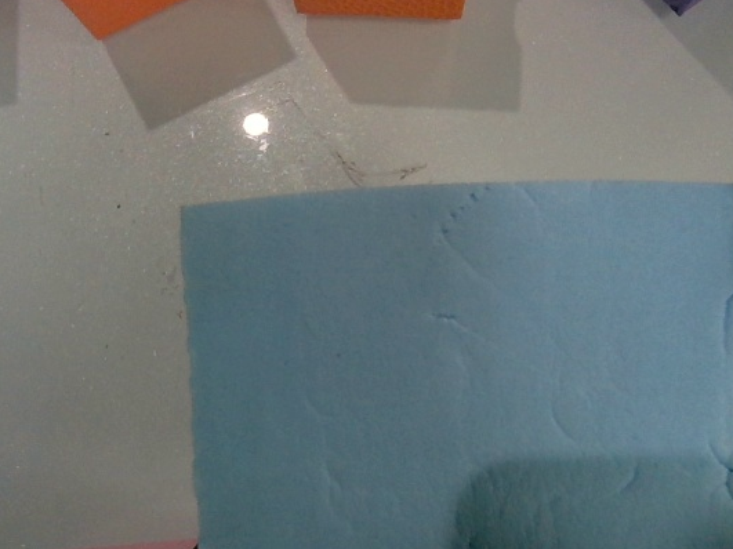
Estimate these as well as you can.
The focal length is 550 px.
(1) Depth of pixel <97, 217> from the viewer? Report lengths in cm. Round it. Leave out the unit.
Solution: 20
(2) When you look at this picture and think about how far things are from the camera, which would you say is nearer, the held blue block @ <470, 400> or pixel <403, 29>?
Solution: held blue block @ <470, 400>
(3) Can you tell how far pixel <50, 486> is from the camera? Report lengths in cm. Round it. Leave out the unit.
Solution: 18
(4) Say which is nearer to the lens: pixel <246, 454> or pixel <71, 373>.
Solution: pixel <246, 454>
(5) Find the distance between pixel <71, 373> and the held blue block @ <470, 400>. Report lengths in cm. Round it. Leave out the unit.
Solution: 18
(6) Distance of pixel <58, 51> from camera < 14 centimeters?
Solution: no
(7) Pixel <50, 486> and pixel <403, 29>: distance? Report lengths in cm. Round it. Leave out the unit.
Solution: 20
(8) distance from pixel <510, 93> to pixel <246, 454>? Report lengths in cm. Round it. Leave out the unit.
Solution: 18
